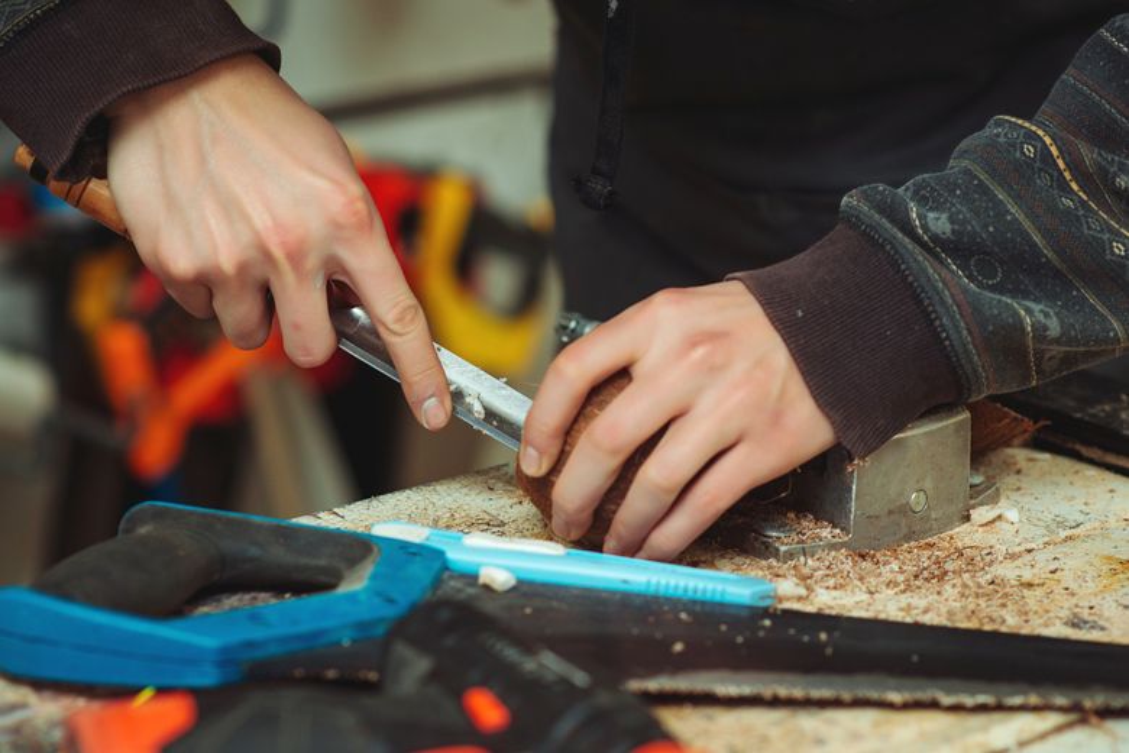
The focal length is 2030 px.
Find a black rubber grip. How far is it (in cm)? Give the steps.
Location: (204, 559)
Edges: (34, 585), (375, 548)
Size in the image = sqrt((375 - 34)^2 + (585 - 548)^2) = 343 px
Physical size: about 13.9 cm
Distance = focal length * physical size / size in the image = 2030 * 13.9 / 343 = 82.3 cm
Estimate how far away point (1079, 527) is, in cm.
94.1
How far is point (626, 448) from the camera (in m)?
0.86
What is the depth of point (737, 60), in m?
1.08
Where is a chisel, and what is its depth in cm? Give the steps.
Location: (349, 323)
Edges: (15, 158), (523, 423)
Size in the image = sqrt((523 - 15)^2 + (423 - 158)^2) = 573 px
Physical size: about 26.2 cm
Distance = focal length * physical size / size in the image = 2030 * 26.2 / 573 = 92.8 cm
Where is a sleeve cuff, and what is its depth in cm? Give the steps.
Location: (857, 336)
Edges: (802, 255), (912, 417)
Size in the image = sqrt((912 - 802)^2 + (417 - 255)^2) = 196 px
Physical size: about 8.5 cm
Distance = focal length * physical size / size in the image = 2030 * 8.5 / 196 = 88.0 cm
